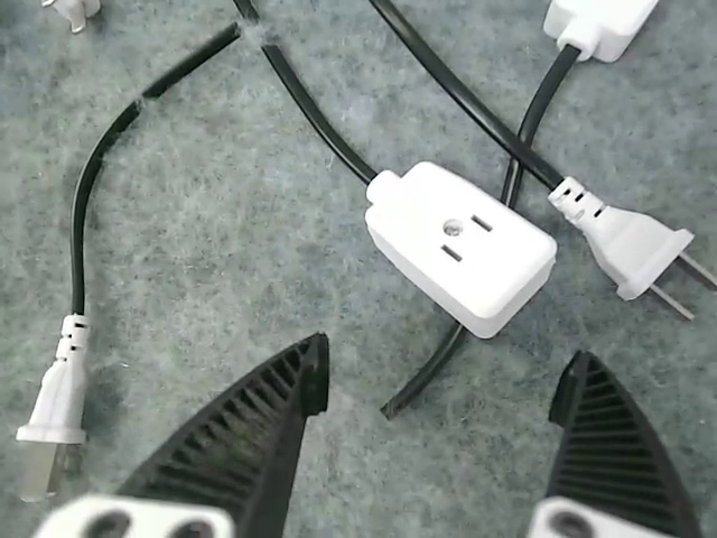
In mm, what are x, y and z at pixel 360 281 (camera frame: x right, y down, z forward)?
(-3, 4, 164)

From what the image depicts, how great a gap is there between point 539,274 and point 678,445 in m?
0.066

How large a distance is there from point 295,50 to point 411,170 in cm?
7.2

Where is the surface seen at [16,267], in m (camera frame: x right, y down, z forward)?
(-0.123, -0.001, 0.176)

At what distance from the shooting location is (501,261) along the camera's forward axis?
5.26 inches

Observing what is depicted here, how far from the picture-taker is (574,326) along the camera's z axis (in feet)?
0.509

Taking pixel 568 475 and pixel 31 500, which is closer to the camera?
pixel 568 475

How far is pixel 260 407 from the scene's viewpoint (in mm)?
101

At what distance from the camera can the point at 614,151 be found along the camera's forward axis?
0.167 metres

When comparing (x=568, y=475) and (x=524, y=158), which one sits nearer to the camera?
(x=568, y=475)

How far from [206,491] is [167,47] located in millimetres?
172

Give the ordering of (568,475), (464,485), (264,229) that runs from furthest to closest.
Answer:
(264,229) > (464,485) > (568,475)

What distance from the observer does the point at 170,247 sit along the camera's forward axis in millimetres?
173

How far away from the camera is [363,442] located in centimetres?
15.2

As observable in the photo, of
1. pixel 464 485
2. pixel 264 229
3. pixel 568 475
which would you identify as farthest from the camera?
pixel 264 229

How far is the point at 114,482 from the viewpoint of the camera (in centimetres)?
15.5

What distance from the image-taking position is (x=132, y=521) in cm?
7.0

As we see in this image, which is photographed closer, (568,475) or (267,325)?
(568,475)

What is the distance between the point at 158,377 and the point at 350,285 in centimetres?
6.8

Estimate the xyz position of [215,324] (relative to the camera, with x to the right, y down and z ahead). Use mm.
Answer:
(-50, 18, 165)

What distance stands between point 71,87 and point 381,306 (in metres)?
0.146

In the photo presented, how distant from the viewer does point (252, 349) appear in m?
0.162
